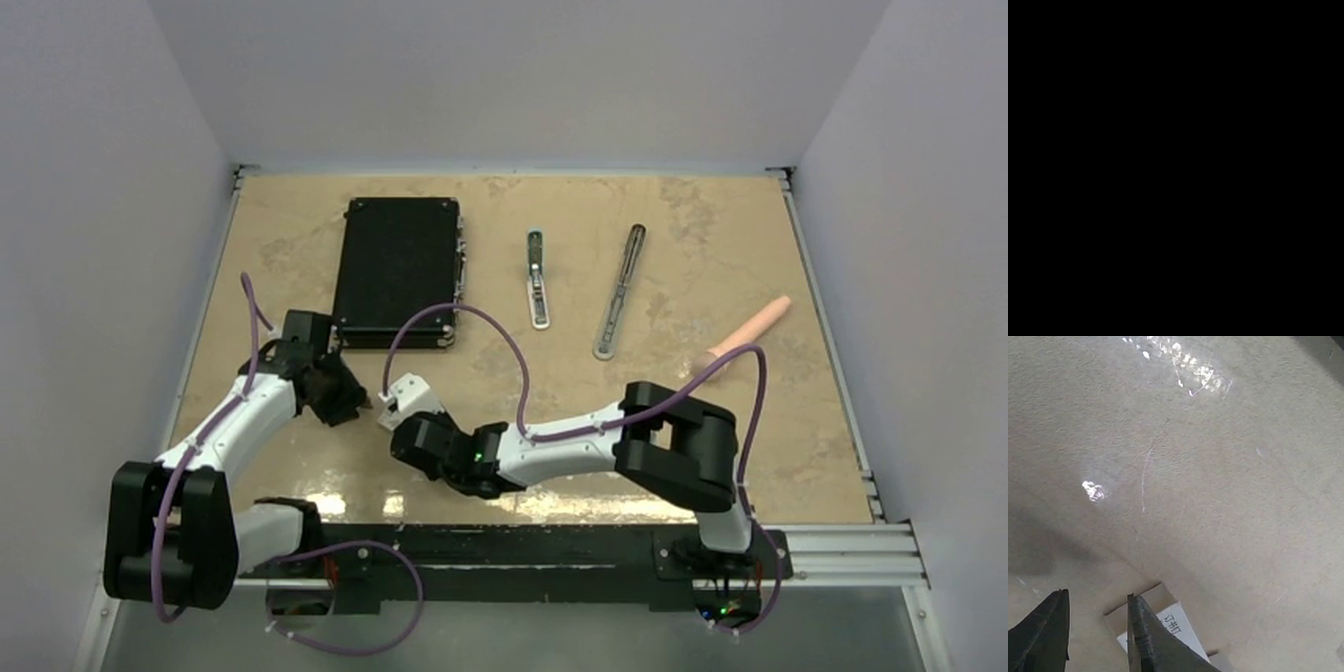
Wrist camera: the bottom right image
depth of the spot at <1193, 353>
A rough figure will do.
0.14 metres or so.

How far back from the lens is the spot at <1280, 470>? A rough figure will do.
Approximately 0.18 metres.

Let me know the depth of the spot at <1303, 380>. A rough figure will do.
I'd say 0.16 metres.

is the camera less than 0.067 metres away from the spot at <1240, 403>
Nope

